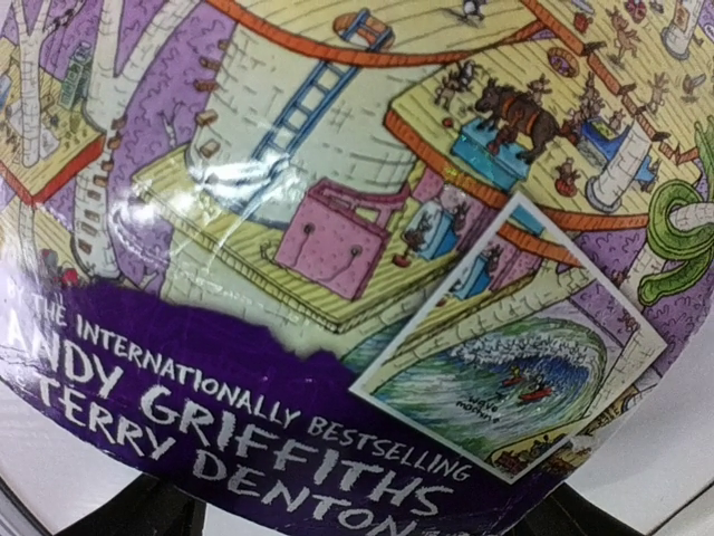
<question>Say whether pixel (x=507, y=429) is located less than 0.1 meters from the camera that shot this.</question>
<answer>yep</answer>
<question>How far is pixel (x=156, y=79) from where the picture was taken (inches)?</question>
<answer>I'd estimate 1.7 inches.</answer>
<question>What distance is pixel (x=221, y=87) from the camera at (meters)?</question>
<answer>Estimated at 0.040 meters.</answer>
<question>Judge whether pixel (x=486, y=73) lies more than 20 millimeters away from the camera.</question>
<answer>yep</answer>
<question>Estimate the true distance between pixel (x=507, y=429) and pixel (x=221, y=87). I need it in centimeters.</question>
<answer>6.4 centimeters</answer>
